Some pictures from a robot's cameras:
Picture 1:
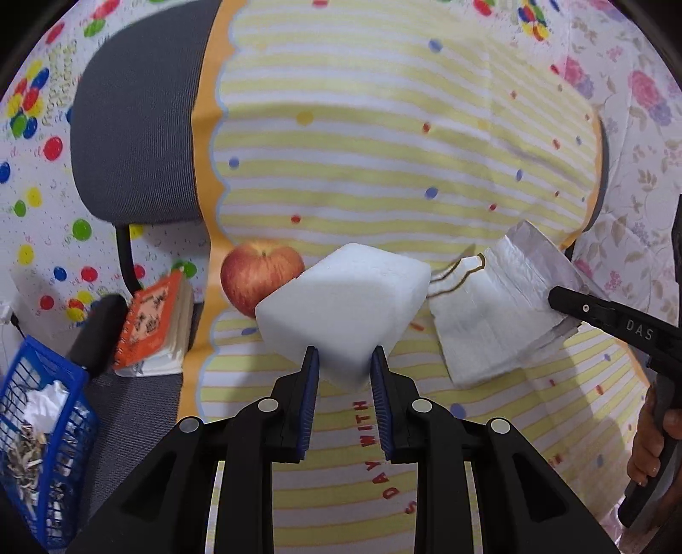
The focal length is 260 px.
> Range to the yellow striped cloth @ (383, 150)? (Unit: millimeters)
about 207mm
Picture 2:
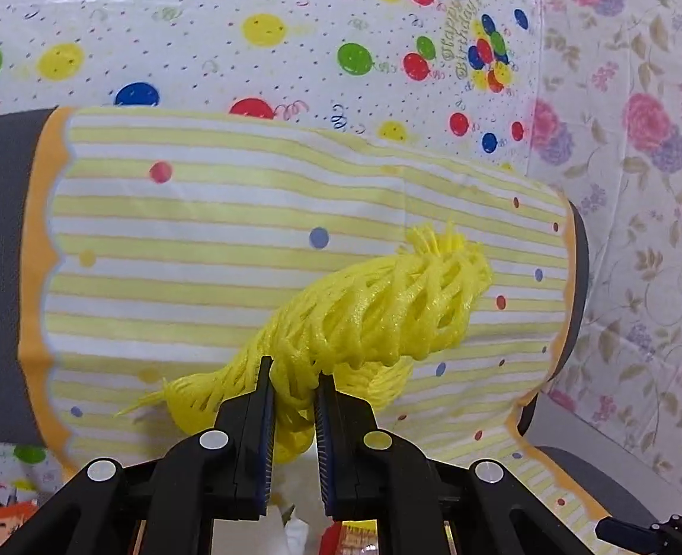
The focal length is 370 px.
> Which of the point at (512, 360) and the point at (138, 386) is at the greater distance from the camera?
the point at (512, 360)
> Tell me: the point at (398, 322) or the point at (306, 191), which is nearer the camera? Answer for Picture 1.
the point at (398, 322)
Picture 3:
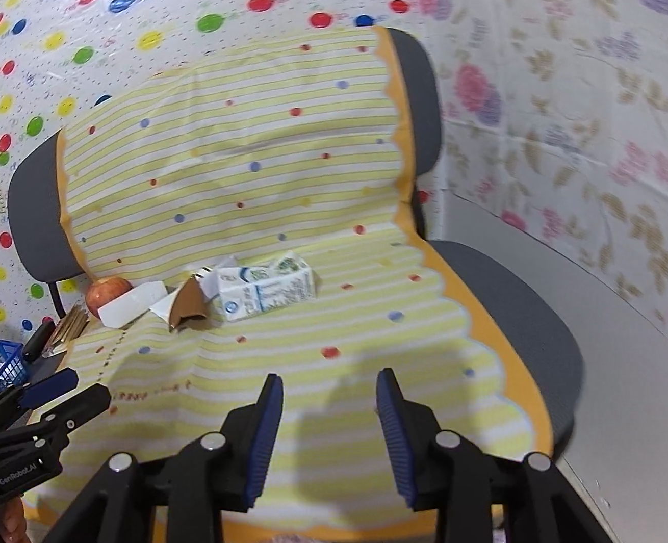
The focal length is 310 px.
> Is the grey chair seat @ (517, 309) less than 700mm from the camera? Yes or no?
yes
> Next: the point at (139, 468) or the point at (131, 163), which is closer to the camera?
the point at (139, 468)
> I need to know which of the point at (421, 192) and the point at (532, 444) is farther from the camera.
the point at (421, 192)
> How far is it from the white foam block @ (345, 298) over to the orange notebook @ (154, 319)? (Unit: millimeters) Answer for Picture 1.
about 178mm
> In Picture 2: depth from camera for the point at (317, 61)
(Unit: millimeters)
about 369mm
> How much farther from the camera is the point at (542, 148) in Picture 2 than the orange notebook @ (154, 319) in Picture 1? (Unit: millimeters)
455mm
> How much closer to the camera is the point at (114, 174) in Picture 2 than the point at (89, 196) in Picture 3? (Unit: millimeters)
178mm
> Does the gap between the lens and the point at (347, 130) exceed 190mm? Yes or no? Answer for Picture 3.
yes
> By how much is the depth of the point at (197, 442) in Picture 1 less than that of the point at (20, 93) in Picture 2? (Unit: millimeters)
152mm
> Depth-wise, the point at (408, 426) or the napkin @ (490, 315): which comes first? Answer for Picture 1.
the point at (408, 426)
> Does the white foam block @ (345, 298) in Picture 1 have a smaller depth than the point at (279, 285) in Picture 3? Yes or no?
yes
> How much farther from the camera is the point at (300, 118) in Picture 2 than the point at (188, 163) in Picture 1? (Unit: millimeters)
199mm
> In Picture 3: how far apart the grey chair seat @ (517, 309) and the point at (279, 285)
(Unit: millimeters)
about 254mm
